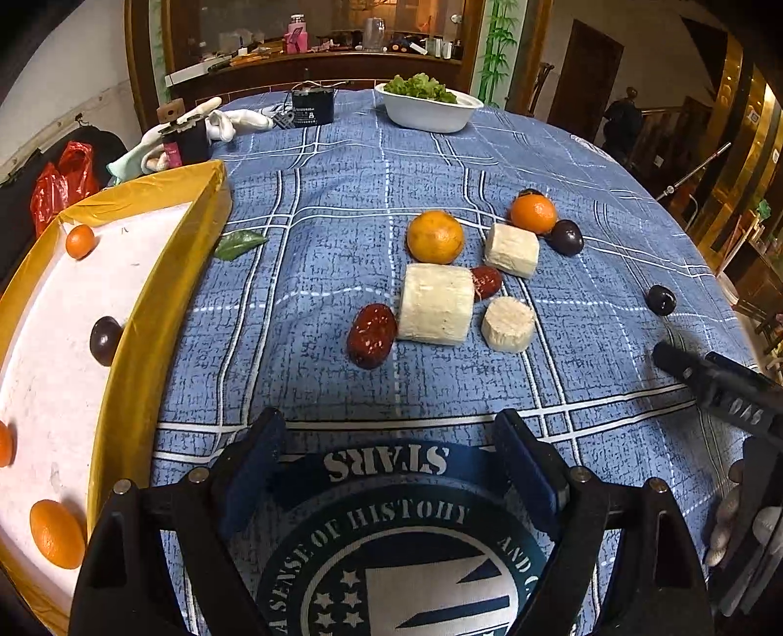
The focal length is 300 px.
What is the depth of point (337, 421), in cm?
11.8
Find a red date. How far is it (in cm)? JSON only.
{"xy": [373, 332], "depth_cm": 12.7}
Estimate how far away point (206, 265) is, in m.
0.17
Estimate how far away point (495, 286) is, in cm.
15.7
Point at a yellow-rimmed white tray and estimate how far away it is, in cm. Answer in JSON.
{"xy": [156, 235], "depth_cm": 18.0}
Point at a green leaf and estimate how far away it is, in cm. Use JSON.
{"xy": [240, 241], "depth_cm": 17.6}
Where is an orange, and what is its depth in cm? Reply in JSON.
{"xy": [436, 239], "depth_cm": 15.8}
